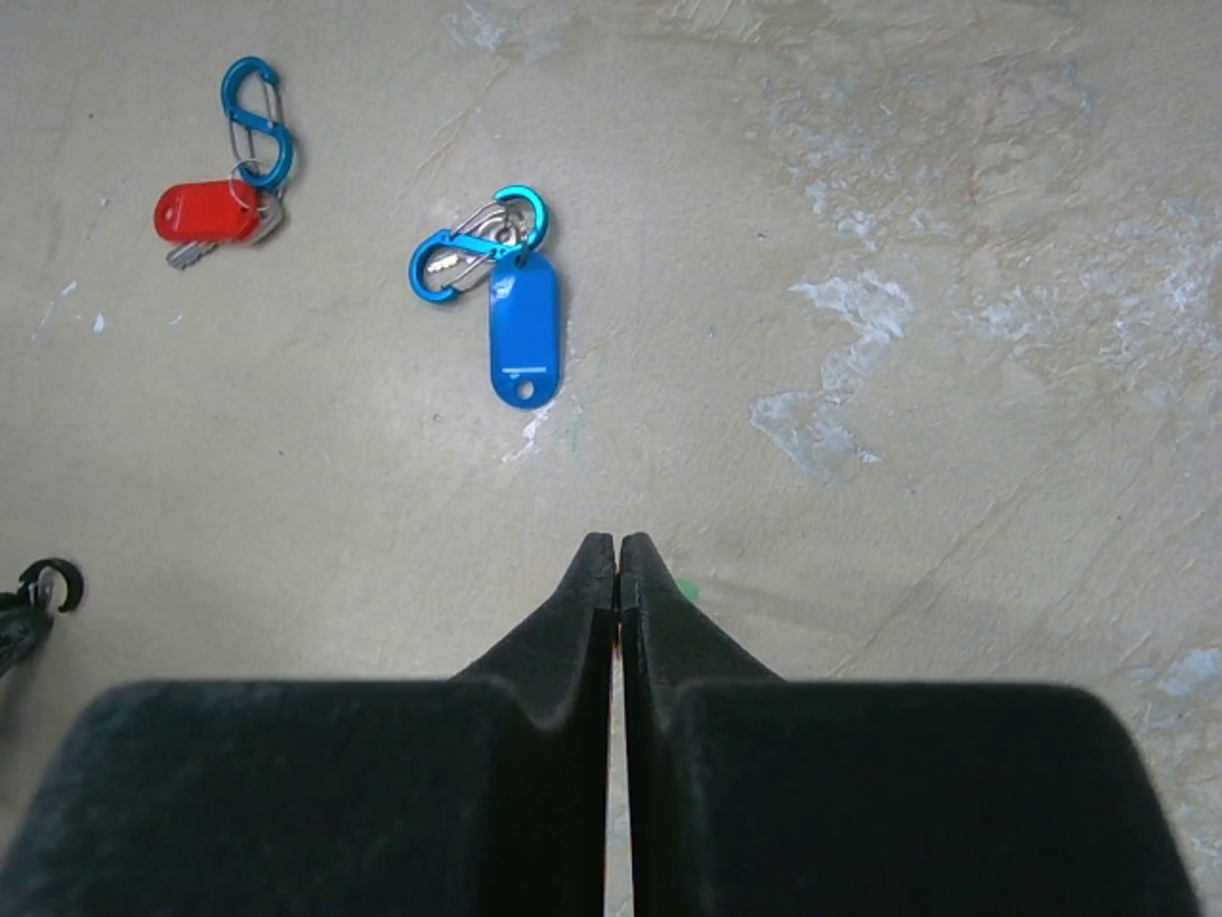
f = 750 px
**Question:** Suppose someone exchanges the positions of the blue-tagged key at <524, 291> and the blue clip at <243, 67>; where would the blue-tagged key at <524, 291> sit relative to the blue clip in the photo, right or left?
**Answer:** left

**Question:** In image terms, which way, right or left, should the gripper shift to go from the blue clip over to the blue-tagged key at <524, 291>?
**Answer:** right

**Question:** Would a gripper starting at the left edge of the image have more or less risk of hitting the red-tagged key at <201, 211> than one at the right edge?
**Answer:** more

**Question:** Were the photo printed and hung upside down on a wall, which of the blue-tagged key at <524, 291> or the blue clip would be seen nearer the floor?
**Answer:** the blue clip

